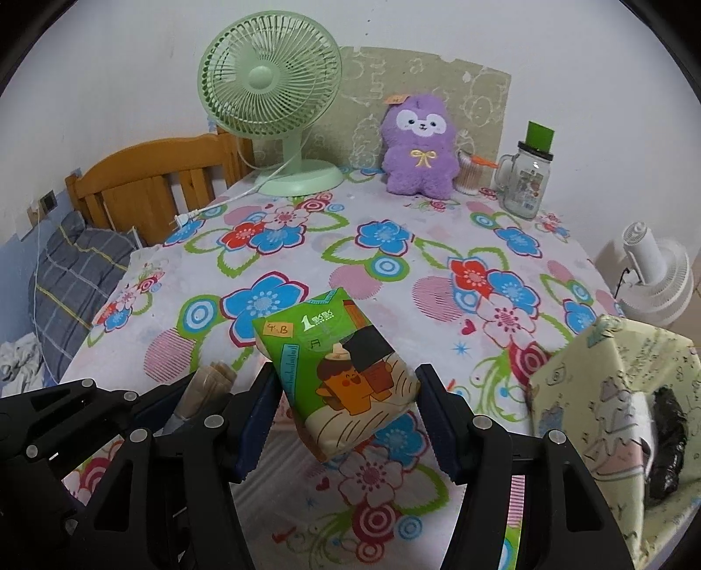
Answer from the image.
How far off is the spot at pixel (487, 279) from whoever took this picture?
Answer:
roughly 0.286 m
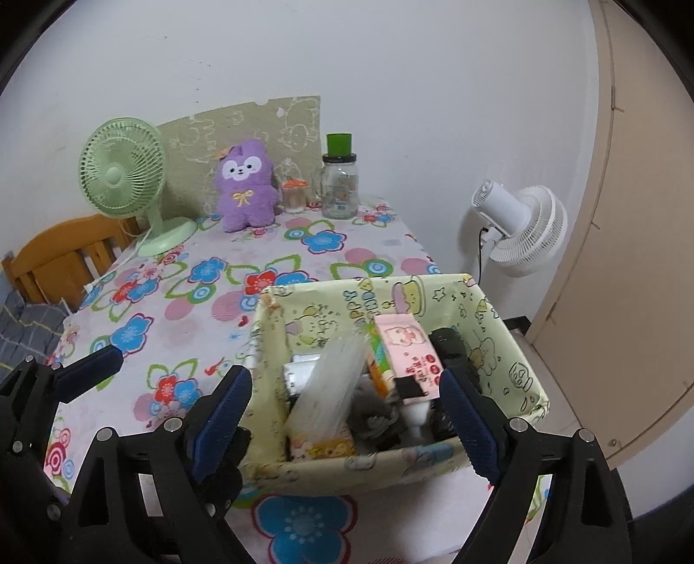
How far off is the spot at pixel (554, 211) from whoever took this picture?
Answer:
roughly 0.494 m
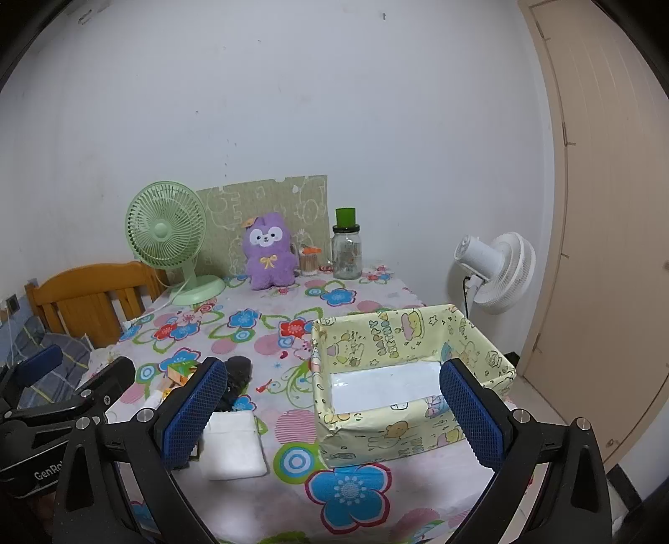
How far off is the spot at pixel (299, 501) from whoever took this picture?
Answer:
roughly 0.185 m
